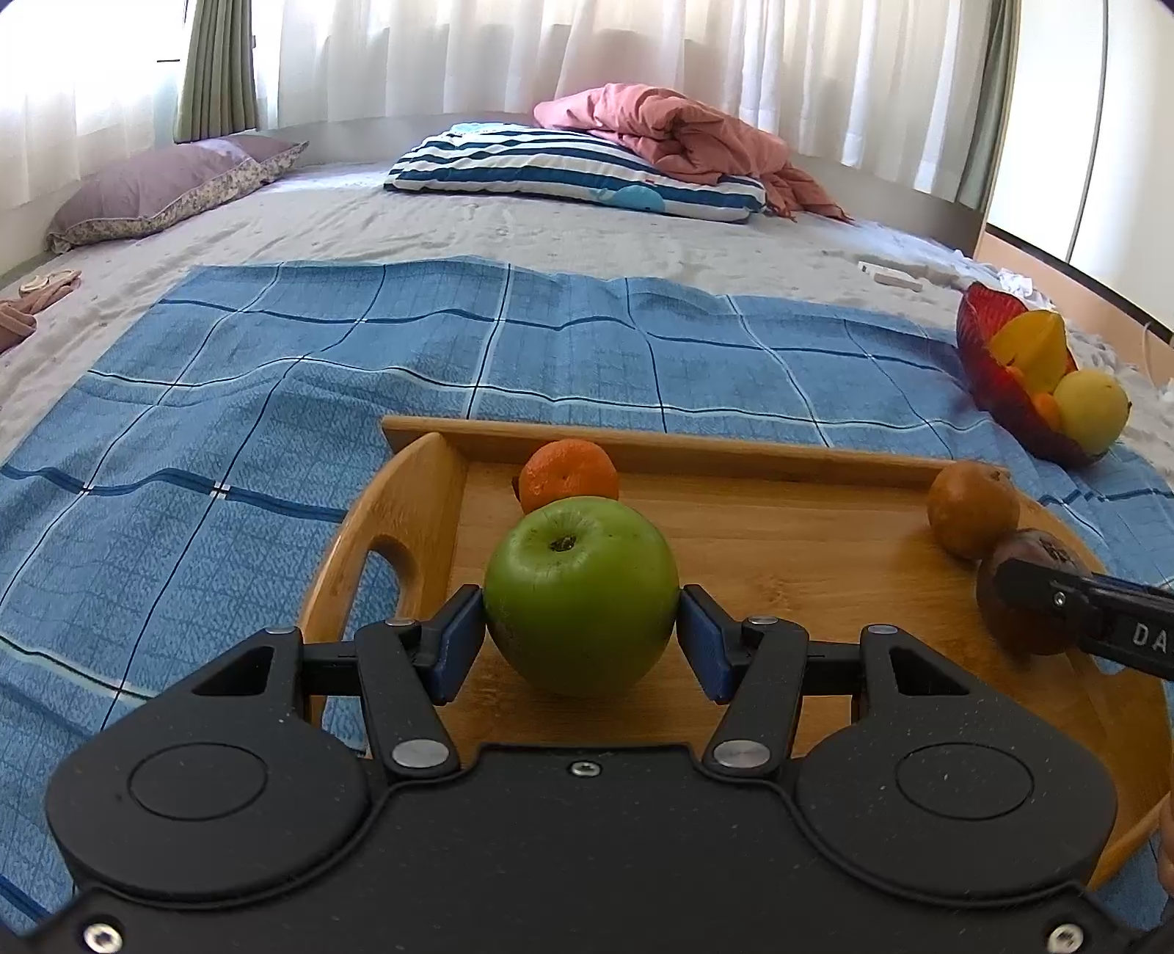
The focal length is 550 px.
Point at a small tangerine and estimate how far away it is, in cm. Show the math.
Location: (569, 474)
Endpoints: (516, 480), (613, 465)
Apparent size = sqrt((613 - 516)^2 + (480 - 465)^2) = 98 px
Actual size ≈ 3.9 cm
Depth = focal length * actual size / apparent size = 550 * 3.9 / 98 = 21.9 cm
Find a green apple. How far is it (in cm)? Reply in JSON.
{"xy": [580, 591], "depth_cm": 12.5}
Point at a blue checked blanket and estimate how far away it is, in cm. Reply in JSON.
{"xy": [221, 412], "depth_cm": 24.1}
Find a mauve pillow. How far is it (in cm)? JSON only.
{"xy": [169, 188], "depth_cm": 73.9}
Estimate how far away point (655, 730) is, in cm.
15.9
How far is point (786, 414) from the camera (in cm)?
33.7
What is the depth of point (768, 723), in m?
0.07
